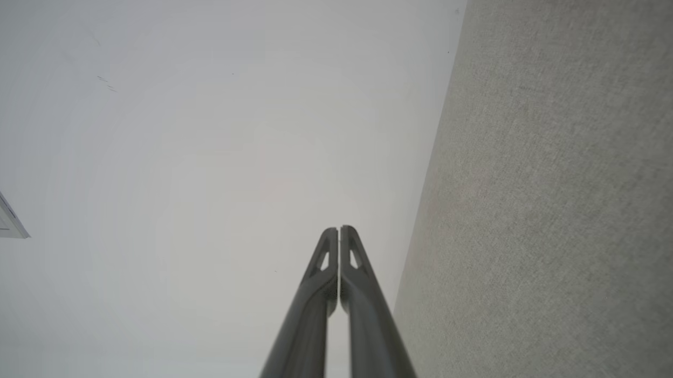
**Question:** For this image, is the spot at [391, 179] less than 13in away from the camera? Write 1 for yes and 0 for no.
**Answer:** 0

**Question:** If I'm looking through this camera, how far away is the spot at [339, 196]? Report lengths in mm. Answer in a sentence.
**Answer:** The spot at [339, 196] is at a depth of 634mm.

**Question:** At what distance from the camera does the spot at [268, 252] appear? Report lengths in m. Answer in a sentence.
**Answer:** The depth of the spot at [268, 252] is 0.67m.

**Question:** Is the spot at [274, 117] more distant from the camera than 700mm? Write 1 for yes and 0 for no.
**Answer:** 0

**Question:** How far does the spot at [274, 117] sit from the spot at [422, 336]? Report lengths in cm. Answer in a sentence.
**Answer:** The segment joining the spot at [422, 336] and the spot at [274, 117] has a length of 47cm.

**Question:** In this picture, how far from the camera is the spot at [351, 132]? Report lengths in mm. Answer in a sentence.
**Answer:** The spot at [351, 132] is at a depth of 575mm.

